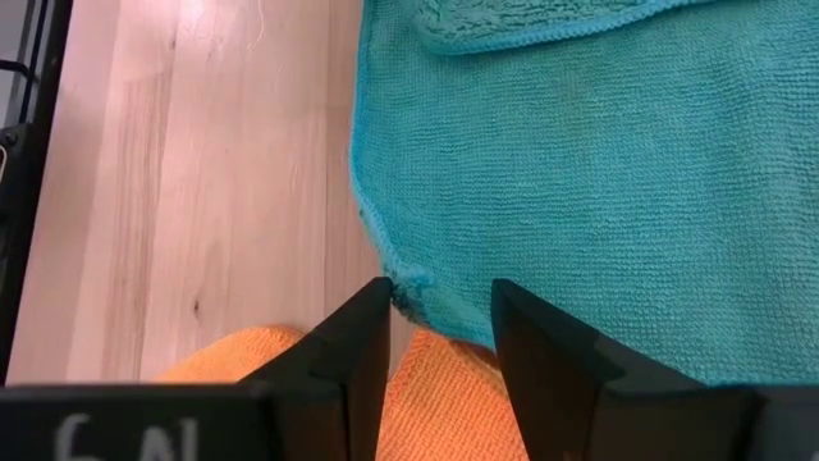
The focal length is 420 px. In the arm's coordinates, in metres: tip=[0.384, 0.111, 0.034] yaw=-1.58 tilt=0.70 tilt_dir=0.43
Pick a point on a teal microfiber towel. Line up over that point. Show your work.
Teal microfiber towel: pixel (584, 161)
Where the gripper would land: (473, 311)
Gap right in the picture ≈ 0.041 m
Gap up in the picture ≈ 0.050 m
Picture right, in the arm's axes = (cos(yaw), sin(yaw)) = (cos(-1.58), sin(-1.58)) = (-0.009, -1.000)
Picture up, in the arm's axes = (-sin(yaw), cos(yaw)) = (1.000, -0.009)
Move = gap right × picture right + gap up × picture up = 0.041 × (-0.009, -1.000) + 0.050 × (1.000, -0.009) = (0.050, -0.041) m
Target = tip + move = (0.384, 0.111) + (0.050, -0.041) = (0.434, 0.070) m
Distance to move = √(0.050² + (-0.041)²) = 0.065 m
Already lined up (within 0.02 m)? 0.065 ≥ 0.02, so no
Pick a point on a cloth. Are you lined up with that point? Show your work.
Cloth: pixel (448, 420)
Where the gripper would land: (473, 311)
Gap right in the picture ≈ -0.010 m
Gap up in the picture ≈ -0.035 m
Picture right, in the arm's axes = (cos(yaw), sin(yaw)) = (cos(-1.58), sin(-1.58)) = (-0.009, -1.000)
Picture up, in the arm's axes = (-sin(yaw), cos(yaw)) = (1.000, -0.009)
Move = gap right × picture right + gap up × picture up = -0.010 × (-0.009, -1.000) + (-0.035) × (1.000, -0.009) = (-0.035, 0.010) m
Target = tip + move = (0.384, 0.111) + (-0.035, 0.010) = (0.349, 0.121) m
Distance to move = √((-0.035)² + 0.010²) = 0.036 m
Lined up (within 0.02 m)? 0.036 ≥ 0.02, so no
